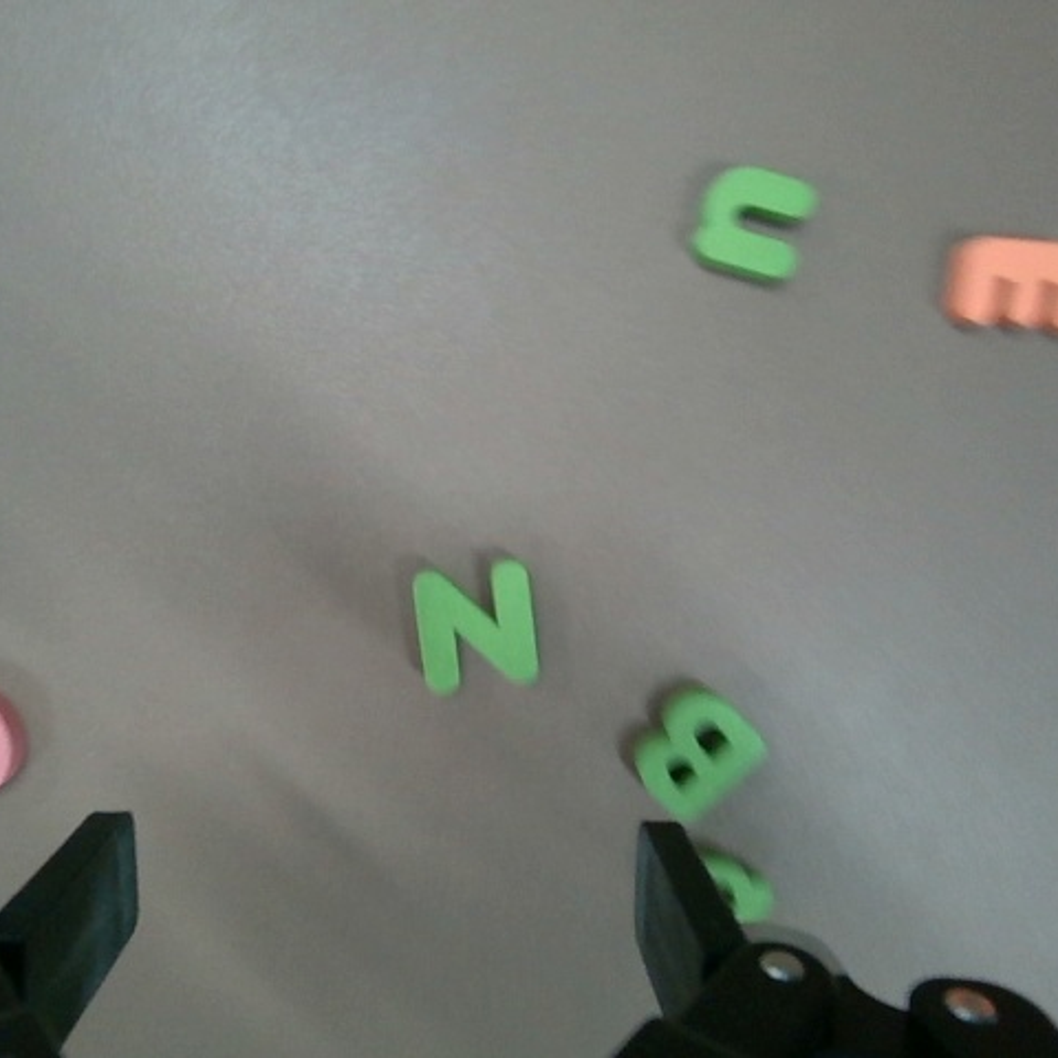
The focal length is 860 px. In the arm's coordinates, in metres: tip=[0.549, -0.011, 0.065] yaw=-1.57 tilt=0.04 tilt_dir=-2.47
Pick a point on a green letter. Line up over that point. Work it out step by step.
Green letter: pixel (446, 616)
Spot straight below the gripper: (397, 739)
Offset right in the picture ≈ 0.014 m
Offset up in the picture ≈ 0.035 m
Picture right, in the arm's axes = (cos(yaw), sin(yaw)) = (cos(-1.57), sin(-1.57)) = (0.001, -1.000)
Picture up, in the arm's axes = (-sin(yaw), cos(yaw)) = (1.000, 0.001)
Move = offset right · picture right + offset up · picture up = 0.014 · (0.001, -1.000) + 0.035 · (1.000, 0.001) = (0.035, -0.014) m
Target = tip + move = (0.549, -0.011) + (0.035, -0.014) = (0.584, -0.025) m
Distance to move = √(0.035² + (-0.014)²) = 0.038 m
Already lined up (within 0.02 m)? 0.038 ≥ 0.02, so no
